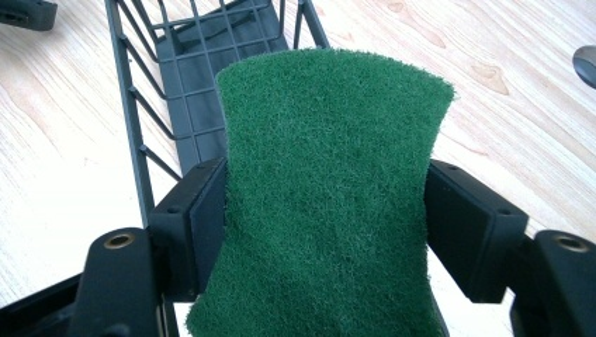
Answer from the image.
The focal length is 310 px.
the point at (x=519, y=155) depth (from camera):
9.6 inches.
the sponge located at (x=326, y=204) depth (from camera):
3.4 inches.
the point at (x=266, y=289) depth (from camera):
3.4 inches.
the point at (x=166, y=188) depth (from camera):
8.4 inches.
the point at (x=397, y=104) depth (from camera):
3.4 inches.
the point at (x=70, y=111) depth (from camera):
8.9 inches.
